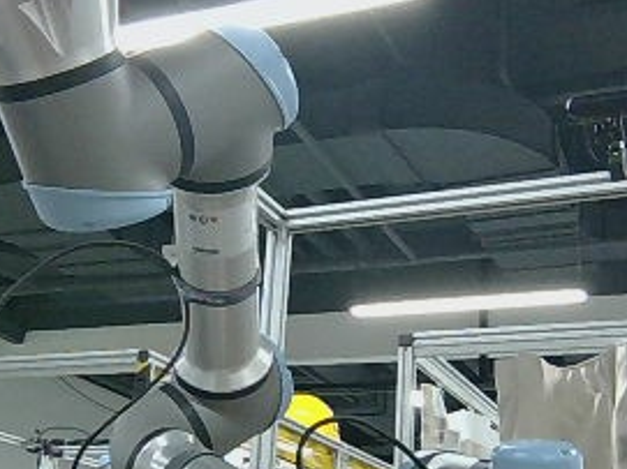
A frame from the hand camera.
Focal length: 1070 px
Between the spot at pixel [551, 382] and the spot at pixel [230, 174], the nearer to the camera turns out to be the spot at pixel [230, 174].
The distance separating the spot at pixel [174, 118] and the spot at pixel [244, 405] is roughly 36.3 centimeters.
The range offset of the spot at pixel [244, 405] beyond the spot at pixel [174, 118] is 22.4 centimeters.
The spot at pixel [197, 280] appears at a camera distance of 105.9 centimeters.
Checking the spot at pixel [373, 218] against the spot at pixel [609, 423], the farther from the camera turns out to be the spot at pixel [609, 423].
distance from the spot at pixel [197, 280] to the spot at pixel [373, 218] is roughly 57.9 centimeters
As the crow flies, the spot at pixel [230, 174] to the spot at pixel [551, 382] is 123.9 centimeters.
